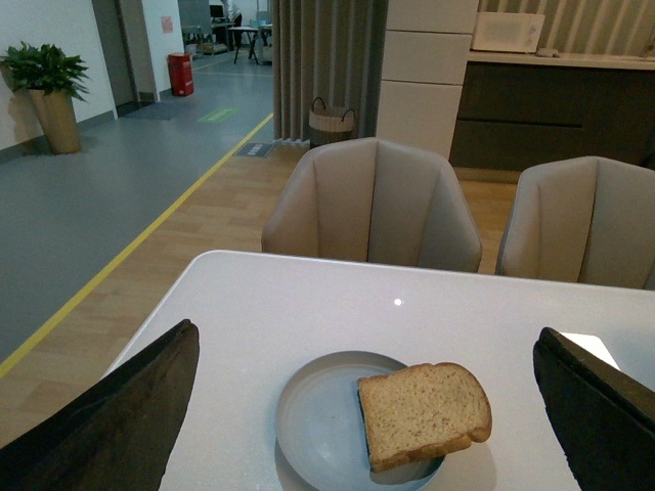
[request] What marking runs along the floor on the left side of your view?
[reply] A long yellow stripe runs along the edge between the grey floor and the wood-look floor.
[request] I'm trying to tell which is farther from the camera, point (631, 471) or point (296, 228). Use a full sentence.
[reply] As for point (631, 471) and point (296, 228), the farther away is point (296, 228).
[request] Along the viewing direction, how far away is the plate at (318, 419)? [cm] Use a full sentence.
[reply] The plate at (318, 419) sits 47.8 cm from the camera.
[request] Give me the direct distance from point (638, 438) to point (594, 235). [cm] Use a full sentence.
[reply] distance from point (638, 438) to point (594, 235) is roughly 98.7 cm
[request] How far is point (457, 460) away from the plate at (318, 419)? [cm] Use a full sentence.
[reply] The real-world distance between point (457, 460) and the plate at (318, 419) is approximately 15.9 cm.
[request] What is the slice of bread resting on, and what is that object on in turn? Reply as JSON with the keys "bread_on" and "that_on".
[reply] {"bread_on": "plate", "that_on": "white table"}
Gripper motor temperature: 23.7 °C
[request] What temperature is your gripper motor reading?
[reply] 23.7 °C
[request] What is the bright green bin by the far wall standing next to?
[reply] The bin is red, not green; it's by the wall near a doorway.
